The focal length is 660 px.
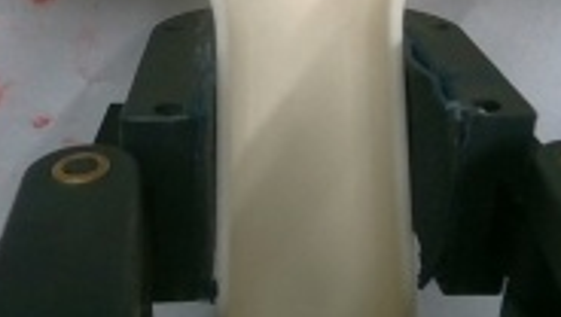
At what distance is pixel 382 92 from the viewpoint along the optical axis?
92 millimetres

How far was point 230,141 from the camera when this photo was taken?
0.306 ft

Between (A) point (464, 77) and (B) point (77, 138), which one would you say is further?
(B) point (77, 138)

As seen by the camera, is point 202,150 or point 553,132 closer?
point 202,150

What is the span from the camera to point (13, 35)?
10.7cm

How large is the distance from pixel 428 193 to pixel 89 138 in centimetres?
5.7

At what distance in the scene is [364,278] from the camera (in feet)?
0.32

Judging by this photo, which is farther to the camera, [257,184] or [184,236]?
[257,184]

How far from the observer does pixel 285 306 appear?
97 mm

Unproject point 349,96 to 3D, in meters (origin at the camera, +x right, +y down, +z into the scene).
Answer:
(0.010, -0.009, 0.097)

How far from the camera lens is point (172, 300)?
7.6 centimetres

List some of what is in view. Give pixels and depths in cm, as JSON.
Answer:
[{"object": "cream dustpan handle", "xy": [309, 248], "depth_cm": 9.7}]

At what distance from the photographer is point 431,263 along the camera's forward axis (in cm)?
8.1

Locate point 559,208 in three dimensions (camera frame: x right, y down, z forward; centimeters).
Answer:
(2.6, 0.5, 6.3)

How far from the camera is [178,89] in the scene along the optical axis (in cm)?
7.3

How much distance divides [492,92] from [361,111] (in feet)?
0.08
